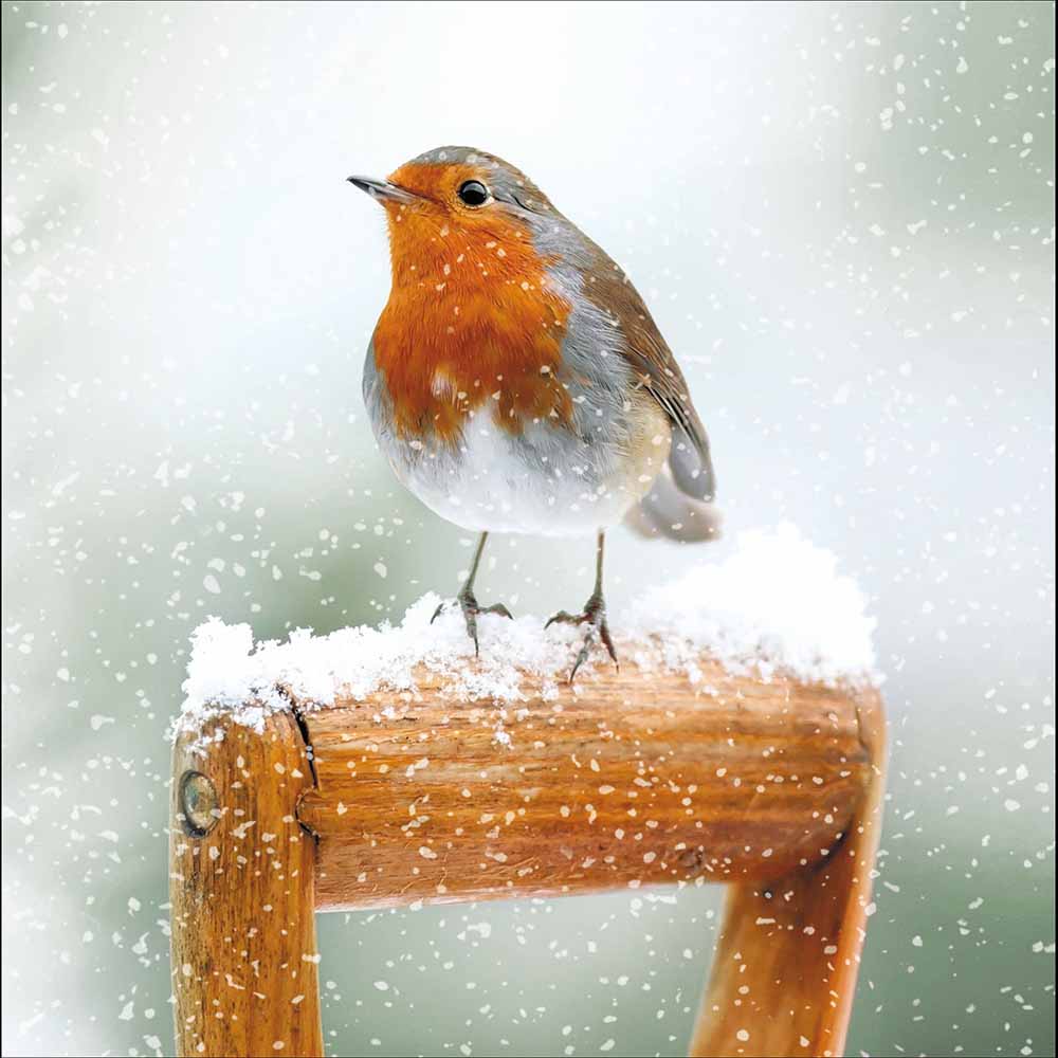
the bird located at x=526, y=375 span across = 6.2 centimeters
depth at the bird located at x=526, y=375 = 43.4 centimeters
